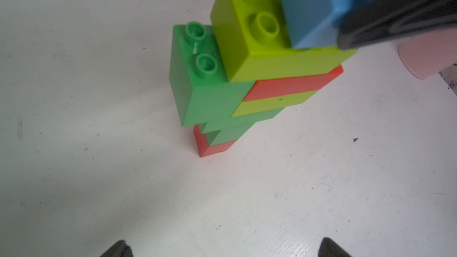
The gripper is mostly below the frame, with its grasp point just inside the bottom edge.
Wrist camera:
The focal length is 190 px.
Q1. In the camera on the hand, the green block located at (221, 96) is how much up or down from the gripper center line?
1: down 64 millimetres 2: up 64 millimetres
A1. 2

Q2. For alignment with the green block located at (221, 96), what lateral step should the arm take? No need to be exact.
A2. left 2 millimetres

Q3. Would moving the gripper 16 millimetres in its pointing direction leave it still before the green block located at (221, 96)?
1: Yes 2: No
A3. 1

